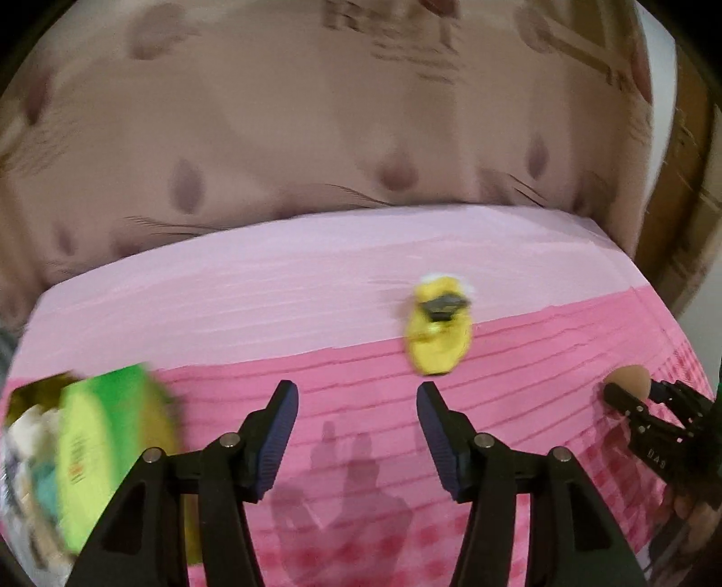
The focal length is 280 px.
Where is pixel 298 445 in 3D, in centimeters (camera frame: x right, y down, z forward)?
(-3.8, 9.0, 16.3)

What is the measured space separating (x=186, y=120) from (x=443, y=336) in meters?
0.356

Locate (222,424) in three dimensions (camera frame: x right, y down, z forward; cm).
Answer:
(-9.5, 8.3, 17.0)

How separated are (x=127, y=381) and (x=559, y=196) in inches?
25.13

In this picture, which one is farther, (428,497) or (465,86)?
(465,86)

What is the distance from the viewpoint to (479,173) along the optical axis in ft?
1.109

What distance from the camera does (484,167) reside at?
1.094 feet

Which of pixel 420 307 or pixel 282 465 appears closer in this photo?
pixel 282 465

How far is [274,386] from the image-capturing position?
0.632 feet

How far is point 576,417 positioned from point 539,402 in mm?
40

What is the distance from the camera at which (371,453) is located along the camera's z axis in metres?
0.160

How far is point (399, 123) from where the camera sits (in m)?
0.273

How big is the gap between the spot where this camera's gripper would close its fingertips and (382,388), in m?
0.067

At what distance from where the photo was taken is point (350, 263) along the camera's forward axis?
283 mm

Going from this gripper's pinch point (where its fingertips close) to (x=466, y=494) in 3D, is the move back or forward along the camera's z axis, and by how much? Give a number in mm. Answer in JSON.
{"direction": "back", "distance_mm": 70}

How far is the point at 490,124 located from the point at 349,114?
0.194 meters

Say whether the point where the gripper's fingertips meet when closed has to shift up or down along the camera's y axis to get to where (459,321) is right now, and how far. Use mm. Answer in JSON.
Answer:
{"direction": "up", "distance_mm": 25}

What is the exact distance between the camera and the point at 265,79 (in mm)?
214

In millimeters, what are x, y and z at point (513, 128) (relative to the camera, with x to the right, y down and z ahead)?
(232, -263, 292)

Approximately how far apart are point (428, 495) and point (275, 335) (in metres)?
0.170

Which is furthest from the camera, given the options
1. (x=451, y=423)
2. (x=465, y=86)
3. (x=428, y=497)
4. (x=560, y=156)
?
(x=560, y=156)

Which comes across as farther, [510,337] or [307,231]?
[307,231]

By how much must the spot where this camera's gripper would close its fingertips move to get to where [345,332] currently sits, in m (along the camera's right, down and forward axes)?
(-0.008, -0.016, 0.096)

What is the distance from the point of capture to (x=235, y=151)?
268 millimetres

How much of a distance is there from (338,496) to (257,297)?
7.41 inches

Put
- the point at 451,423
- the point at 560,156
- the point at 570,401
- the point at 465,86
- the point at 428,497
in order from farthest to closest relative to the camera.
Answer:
the point at 560,156 > the point at 465,86 > the point at 570,401 > the point at 428,497 > the point at 451,423

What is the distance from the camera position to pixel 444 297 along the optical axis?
0.206m
